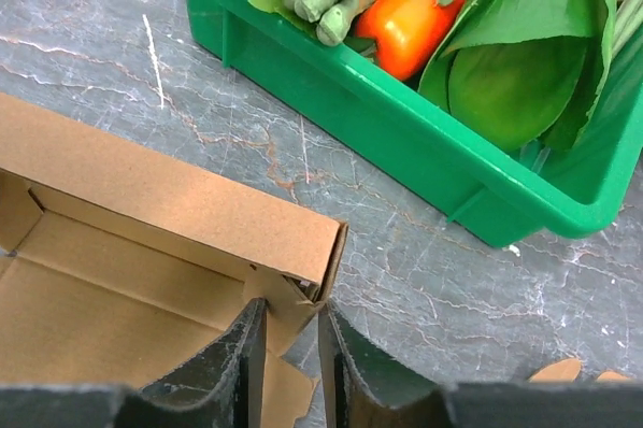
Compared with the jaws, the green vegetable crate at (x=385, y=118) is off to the right.
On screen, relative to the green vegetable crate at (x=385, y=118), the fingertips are lower.
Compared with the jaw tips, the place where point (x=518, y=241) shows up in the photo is higher.
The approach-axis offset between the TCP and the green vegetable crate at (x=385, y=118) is 0.10 m.
